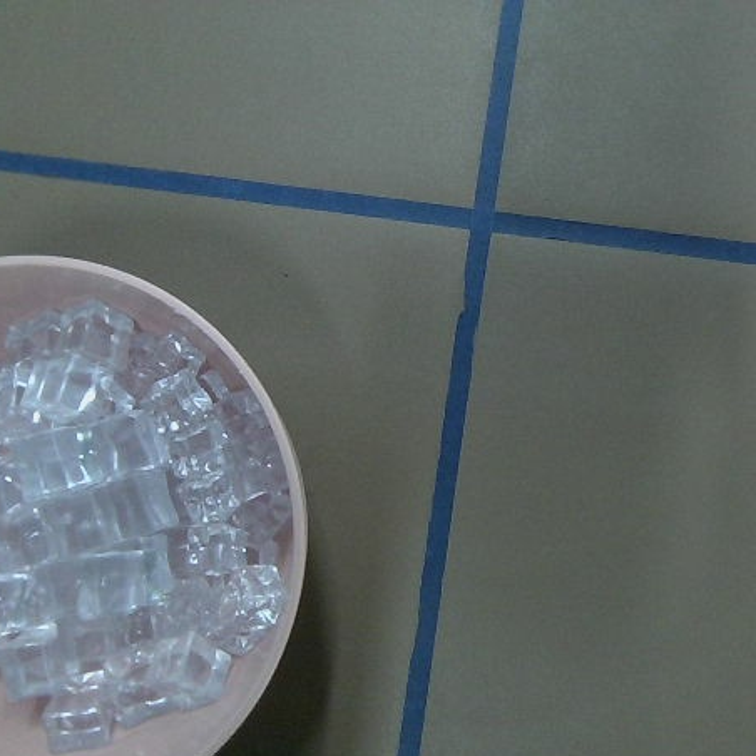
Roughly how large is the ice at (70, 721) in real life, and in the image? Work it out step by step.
Physical size ≈ 2.7 cm
Opposite edges: (45, 727), (110, 713)
Size in pixels = √((110 − 45)² + (727 − 713)²) = 66 px
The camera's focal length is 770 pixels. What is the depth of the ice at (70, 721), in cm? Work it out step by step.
Depth = focal length × physical size ÷ size in pixels = 770 × 2.7 ÷ 66 = 31.5 cm
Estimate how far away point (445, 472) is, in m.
0.364
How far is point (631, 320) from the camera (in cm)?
36.4
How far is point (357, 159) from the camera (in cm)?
37.2
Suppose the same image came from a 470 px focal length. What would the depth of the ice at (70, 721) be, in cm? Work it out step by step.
Depth = focal length × physical size ÷ size in pixels = 470 × 2.7 ÷ 66 = 19.2 cm
